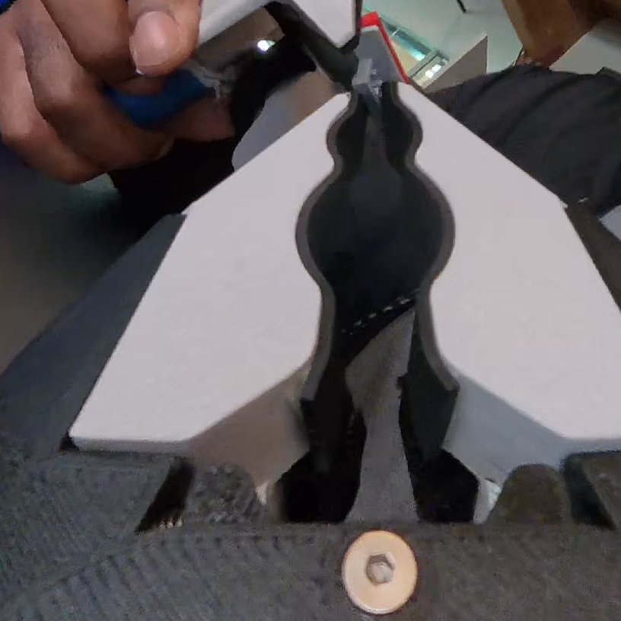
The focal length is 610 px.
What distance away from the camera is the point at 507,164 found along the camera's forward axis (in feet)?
0.325

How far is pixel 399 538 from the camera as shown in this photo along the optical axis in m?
0.059

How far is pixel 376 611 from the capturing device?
58 millimetres

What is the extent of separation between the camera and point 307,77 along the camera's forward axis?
0.649 ft

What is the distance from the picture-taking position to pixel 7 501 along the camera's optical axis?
0.069m

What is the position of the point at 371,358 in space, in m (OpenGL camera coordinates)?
(0.039, -0.024, -0.386)

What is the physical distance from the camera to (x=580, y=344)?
0.074 meters

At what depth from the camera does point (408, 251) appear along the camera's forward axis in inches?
15.76

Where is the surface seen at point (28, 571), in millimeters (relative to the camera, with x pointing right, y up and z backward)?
(-24, -21, -64)

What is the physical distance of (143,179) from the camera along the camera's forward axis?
1.181 feet

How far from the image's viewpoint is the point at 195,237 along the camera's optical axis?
9.3 cm
